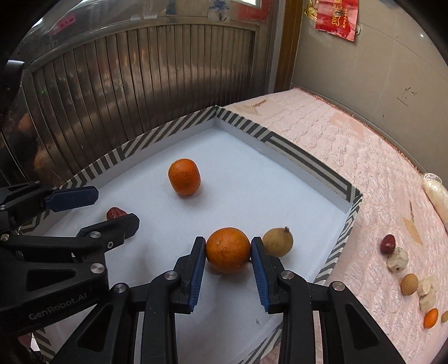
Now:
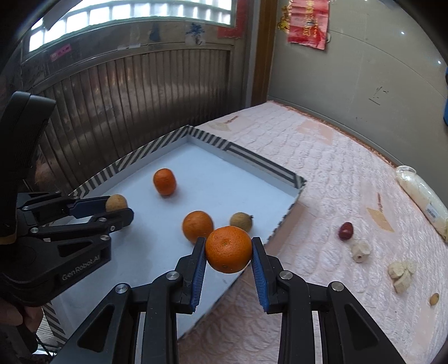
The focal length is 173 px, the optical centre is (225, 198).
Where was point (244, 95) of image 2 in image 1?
[266, 81]
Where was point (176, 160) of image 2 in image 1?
[200, 147]
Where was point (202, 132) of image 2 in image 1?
[235, 115]
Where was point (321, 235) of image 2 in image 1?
[367, 249]
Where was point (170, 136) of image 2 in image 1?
[194, 117]
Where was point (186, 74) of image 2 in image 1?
[207, 52]
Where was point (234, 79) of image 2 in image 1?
[258, 63]
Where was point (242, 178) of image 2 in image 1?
[282, 174]
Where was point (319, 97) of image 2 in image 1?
[346, 90]
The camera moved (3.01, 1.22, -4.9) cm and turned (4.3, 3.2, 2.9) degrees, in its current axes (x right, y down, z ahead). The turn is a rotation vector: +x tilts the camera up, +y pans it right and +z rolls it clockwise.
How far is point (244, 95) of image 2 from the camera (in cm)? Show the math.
Match in image 1: (266, 81)
Lens distortion: too large to triangulate
Estimated depth ~ 63.8 cm
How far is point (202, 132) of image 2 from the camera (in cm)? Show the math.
Match in image 1: (235, 115)
Lens distortion: too large to triangulate
Estimated depth ~ 27.0 cm
